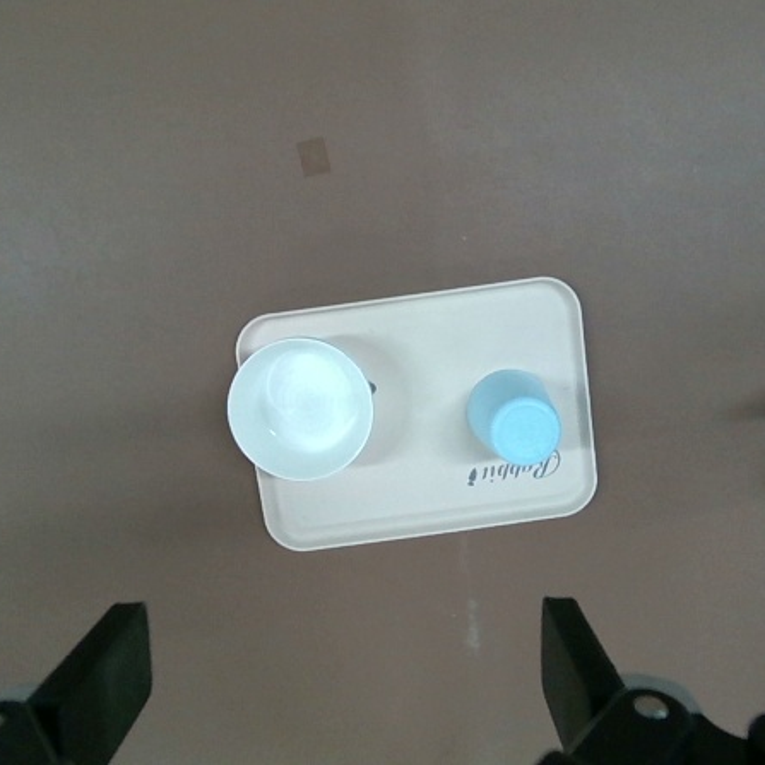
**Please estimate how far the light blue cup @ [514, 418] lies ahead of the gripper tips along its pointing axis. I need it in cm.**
35.3 cm or so.

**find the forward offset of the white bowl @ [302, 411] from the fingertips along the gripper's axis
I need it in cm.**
About 42.2 cm, forward only.

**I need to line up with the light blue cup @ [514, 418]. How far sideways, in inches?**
About 4.2 in right, I think.

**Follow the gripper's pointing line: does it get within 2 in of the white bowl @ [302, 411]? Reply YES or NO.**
NO.

